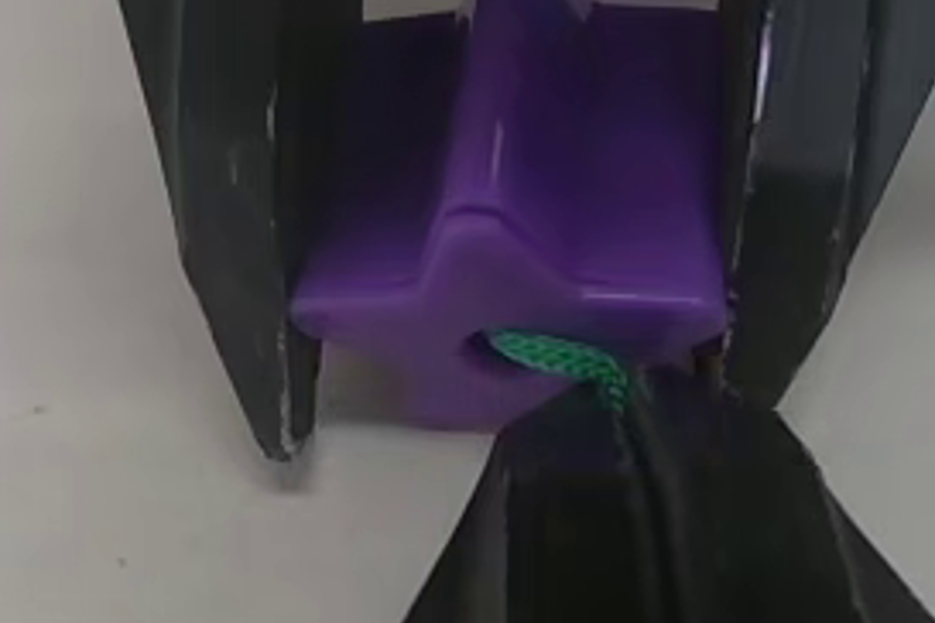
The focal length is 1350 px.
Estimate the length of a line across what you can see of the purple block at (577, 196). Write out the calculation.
Actual size ≈ 3.0 cm
Edges: (334, 144), (712, 226)
Size in pixels = sqrt((712 - 334)^2 + (226 - 144)^2) = 387 px
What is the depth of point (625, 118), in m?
0.103
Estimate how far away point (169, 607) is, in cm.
10.5
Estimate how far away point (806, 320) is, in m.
0.096
